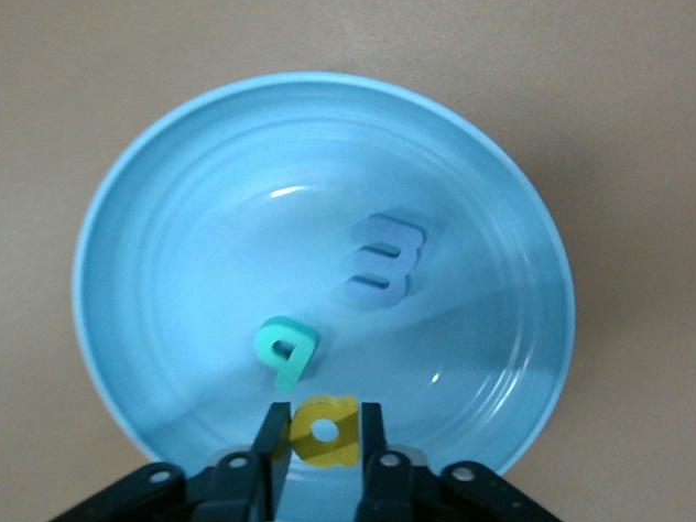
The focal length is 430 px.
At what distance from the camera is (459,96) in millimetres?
163

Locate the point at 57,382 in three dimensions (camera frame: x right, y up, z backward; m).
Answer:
(-0.147, -0.062, -0.214)

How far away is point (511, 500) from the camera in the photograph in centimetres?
9.8

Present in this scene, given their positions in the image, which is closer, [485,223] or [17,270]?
[485,223]

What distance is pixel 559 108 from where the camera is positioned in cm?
16.2

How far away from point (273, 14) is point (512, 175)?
4.20 inches

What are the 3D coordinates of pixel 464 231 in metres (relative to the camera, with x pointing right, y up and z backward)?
(0.046, 0.011, -0.167)

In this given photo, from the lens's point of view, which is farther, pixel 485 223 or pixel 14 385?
pixel 14 385

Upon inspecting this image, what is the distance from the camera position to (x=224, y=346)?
7.53 inches

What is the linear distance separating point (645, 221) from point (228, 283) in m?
0.175

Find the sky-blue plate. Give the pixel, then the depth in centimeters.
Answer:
(161,217), 17.4 centimeters

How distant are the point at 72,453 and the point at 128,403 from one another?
7.6 cm

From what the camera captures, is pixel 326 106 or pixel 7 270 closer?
pixel 326 106

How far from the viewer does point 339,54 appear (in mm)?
162

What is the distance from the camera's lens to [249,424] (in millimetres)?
201

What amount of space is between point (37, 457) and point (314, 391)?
0.533 ft

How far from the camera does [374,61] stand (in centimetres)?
16.2

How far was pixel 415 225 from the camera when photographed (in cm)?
17.1
